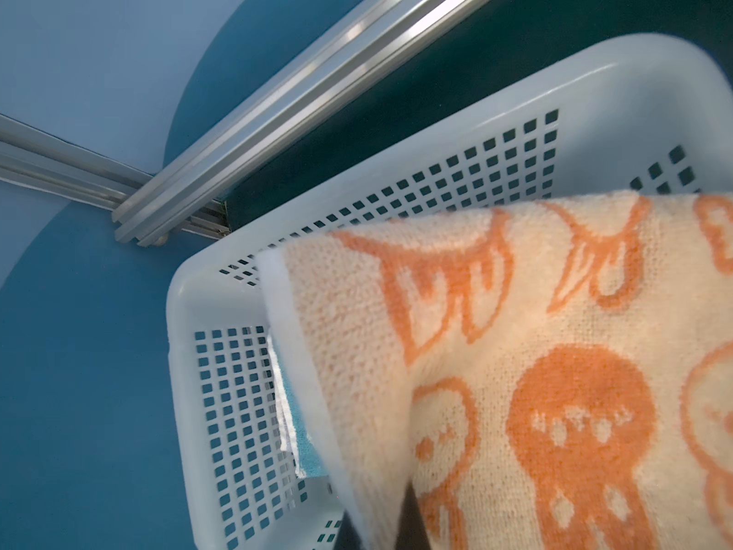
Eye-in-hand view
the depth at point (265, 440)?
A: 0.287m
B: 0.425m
A: 0.287m
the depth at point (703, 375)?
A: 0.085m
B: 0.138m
A: 0.085m
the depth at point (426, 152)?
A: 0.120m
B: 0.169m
B: 0.169m
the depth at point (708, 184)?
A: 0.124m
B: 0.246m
A: 0.124m
